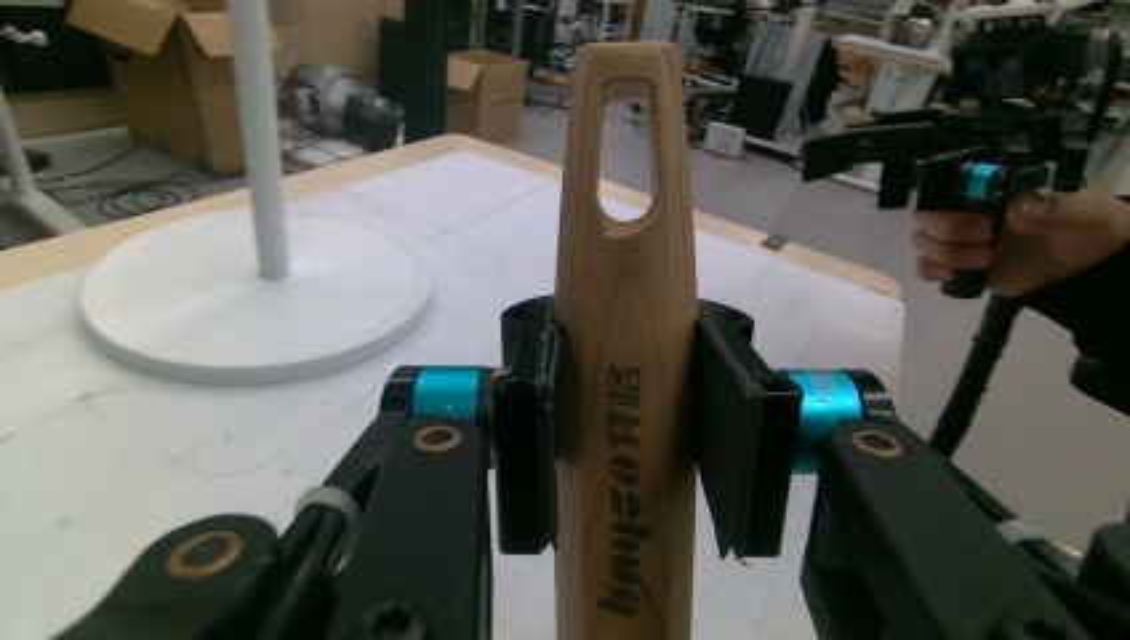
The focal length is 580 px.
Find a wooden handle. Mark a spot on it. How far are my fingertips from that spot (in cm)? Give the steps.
Where the fingertips would meet: pixel (614, 358), depth: about 11.4 cm
Wooden handle: pixel (627, 332), depth: about 7.9 cm
Ahead = object depth - fingertip depth = 7.9 - 11.4 = -3.5 cm
Right of the fingertips: about -0.1 cm
Down from the fingertips: about -0.6 cm
Straight-line distance = sqrt(ahead^2 + right^2 + down^2) = sqrt((-3.5)^2 + (-0.1)^2 + (-0.6)^2) = 3.6 cm
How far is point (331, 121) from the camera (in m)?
2.392
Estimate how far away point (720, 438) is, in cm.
7.7
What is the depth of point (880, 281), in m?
0.591
